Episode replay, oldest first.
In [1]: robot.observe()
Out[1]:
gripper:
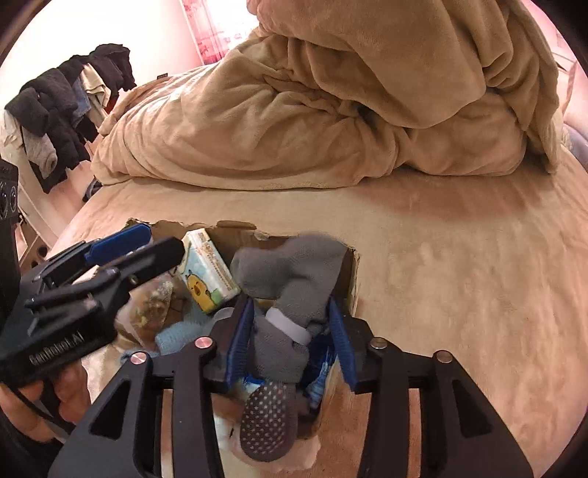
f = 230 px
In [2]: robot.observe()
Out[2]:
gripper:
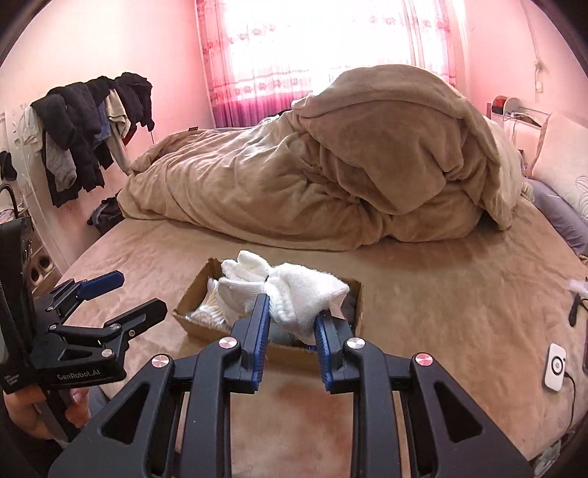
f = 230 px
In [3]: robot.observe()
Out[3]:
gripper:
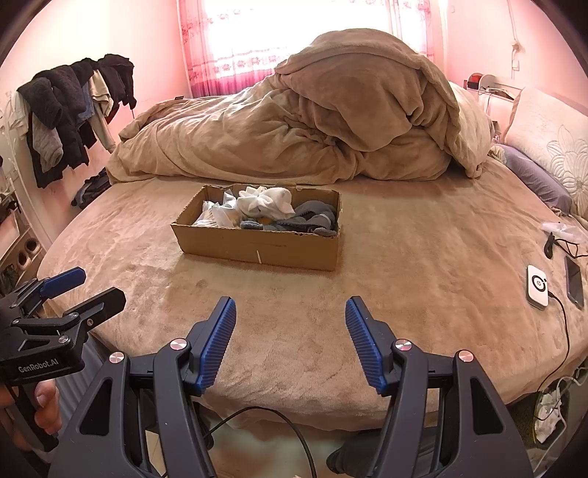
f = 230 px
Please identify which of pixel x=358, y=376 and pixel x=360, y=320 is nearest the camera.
Pixel x=360, y=320

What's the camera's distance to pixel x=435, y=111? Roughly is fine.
Approx. 0.38 m

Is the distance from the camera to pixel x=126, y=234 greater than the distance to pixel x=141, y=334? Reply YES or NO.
YES

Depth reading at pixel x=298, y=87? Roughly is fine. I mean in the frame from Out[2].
Approx. 2.21 m

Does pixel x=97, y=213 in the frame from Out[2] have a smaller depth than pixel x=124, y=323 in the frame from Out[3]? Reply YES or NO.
NO

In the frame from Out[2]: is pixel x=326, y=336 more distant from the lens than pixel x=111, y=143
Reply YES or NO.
NO

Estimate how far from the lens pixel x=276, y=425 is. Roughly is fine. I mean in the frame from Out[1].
Approx. 0.07 m

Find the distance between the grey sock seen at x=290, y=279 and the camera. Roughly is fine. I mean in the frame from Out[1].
Approx. 0.12 m

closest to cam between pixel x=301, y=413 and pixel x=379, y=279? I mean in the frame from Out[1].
Pixel x=301, y=413

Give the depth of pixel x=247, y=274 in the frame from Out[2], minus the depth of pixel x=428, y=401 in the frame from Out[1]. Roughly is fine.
0.09 m

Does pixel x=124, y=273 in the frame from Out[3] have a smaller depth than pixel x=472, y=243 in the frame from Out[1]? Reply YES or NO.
NO

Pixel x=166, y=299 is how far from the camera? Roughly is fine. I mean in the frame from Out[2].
Approx. 0.39 m

